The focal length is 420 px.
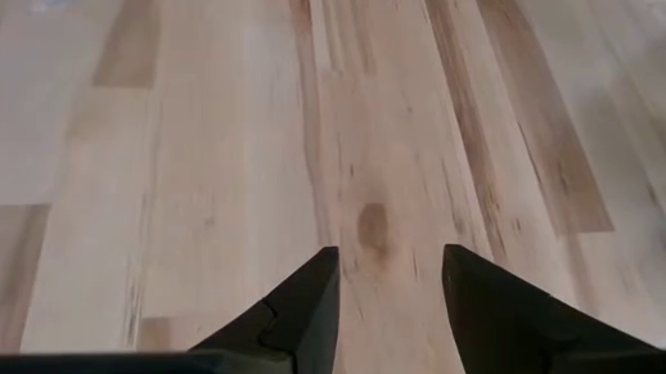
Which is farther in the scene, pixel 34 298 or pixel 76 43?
pixel 76 43

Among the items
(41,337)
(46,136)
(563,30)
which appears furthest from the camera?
(563,30)

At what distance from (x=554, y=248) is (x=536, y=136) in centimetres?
7.8

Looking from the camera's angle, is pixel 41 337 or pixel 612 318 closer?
pixel 41 337

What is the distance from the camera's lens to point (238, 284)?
0.20 m

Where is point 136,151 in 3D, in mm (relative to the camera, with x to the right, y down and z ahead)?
(-101, -19, 221)

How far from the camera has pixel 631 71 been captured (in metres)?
0.31

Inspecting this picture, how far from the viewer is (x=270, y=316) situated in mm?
68

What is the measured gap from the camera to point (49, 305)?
0.18 metres

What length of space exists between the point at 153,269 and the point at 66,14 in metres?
0.17

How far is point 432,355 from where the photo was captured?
0.640 ft

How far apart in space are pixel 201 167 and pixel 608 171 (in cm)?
25.5

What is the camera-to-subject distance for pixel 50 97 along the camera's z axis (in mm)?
227

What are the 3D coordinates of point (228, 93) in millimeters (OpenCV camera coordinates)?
(-60, -54, 246)

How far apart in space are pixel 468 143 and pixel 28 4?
0.27 metres

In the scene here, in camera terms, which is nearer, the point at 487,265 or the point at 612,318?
the point at 487,265

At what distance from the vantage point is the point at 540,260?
22.7 cm

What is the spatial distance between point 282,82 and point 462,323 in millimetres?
200

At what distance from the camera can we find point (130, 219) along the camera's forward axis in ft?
0.67

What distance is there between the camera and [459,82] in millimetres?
278

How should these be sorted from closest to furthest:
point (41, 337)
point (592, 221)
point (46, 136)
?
point (41, 337)
point (46, 136)
point (592, 221)

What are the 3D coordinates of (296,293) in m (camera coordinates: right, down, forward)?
(-0.007, 0.019, 0.076)

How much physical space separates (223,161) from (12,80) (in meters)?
0.12
